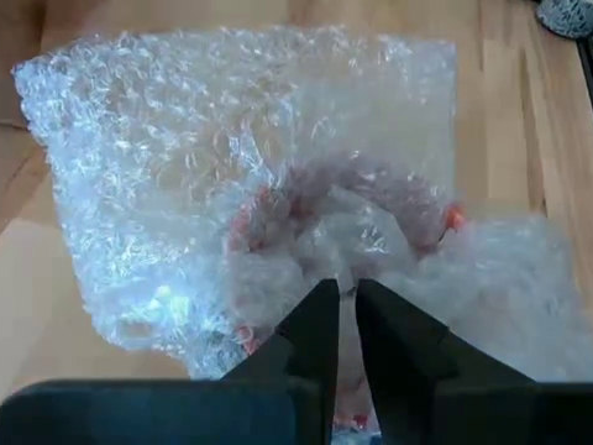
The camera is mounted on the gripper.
[request] Identify the one closer to the camera: the spot at pixel (25, 215) or the spot at pixel (588, 197).
[reply] spot at pixel (25, 215)
[request] Find out if the spot at pixel (24, 224) is farther than 50 centimeters from the camera
True or false?
[reply] false
[request] Please tell me the depth of the spot at pixel (428, 338) as seen from the camera. I need it in centimetres. Digits only.
[reply] 7.0
[request] Between the spot at pixel (536, 116) and the spot at pixel (513, 42), what's closest to the camera?
[reply] spot at pixel (536, 116)
[request] Find the distance between the spot at pixel (299, 317) and the camera. I need it in centimetres. Digits only.
[reply] 8.0
